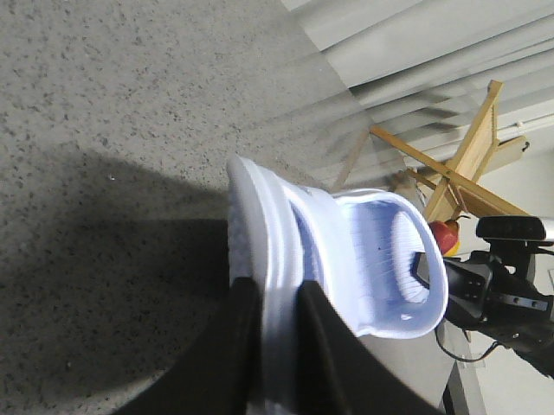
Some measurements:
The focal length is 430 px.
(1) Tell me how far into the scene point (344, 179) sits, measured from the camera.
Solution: approx. 0.654 meters
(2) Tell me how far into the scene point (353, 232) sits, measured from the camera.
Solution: approx. 0.292 meters
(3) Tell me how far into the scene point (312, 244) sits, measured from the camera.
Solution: approx. 0.163 meters
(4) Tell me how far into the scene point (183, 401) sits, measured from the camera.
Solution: approx. 0.063 meters
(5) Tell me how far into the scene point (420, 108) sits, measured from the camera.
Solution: approx. 1.047 meters
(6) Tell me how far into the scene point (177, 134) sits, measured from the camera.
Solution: approx. 0.278 meters
